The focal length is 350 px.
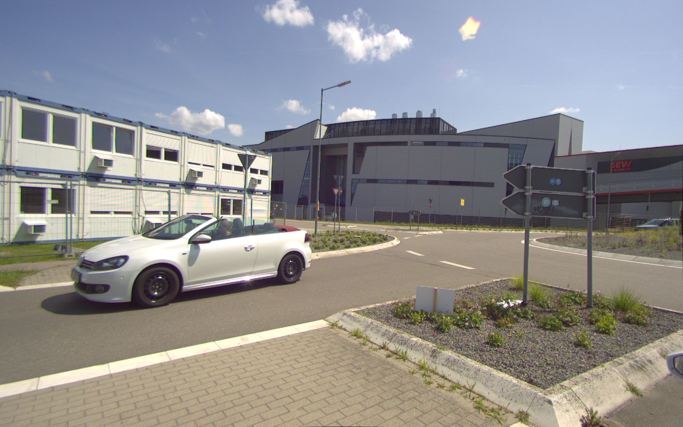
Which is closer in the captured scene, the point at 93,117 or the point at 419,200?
the point at 93,117

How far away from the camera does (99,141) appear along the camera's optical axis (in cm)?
1874

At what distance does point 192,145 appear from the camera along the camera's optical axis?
2015cm

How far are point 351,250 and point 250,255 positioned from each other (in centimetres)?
642

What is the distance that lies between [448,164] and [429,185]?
14.5 ft

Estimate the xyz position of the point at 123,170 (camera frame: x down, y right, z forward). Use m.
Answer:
(-2.13, -10.64, 16.92)

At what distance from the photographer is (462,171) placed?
2222 inches

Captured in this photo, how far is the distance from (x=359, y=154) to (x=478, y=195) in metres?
24.2

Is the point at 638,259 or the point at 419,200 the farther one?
the point at 419,200

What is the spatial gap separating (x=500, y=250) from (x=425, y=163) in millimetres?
45297

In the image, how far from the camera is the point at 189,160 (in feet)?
72.6

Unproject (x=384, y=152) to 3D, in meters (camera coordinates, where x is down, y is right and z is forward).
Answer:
(-10.43, 6.74, 59.33)

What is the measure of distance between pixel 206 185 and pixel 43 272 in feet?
47.5

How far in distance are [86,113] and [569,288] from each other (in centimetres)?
1869

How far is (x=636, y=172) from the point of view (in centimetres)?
5842

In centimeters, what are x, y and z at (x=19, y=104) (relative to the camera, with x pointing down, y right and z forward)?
(-411, -1245, 1345)

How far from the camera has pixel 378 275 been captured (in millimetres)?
7798

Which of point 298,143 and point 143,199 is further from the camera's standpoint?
point 298,143

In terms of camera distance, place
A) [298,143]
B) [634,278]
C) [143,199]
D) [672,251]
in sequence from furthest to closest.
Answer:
[298,143] → [143,199] → [672,251] → [634,278]

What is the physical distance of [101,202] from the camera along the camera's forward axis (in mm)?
16106

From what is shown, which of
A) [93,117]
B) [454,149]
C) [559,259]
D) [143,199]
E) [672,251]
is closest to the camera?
[559,259]

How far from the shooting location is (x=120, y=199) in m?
16.8

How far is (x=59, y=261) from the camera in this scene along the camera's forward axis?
26.6ft
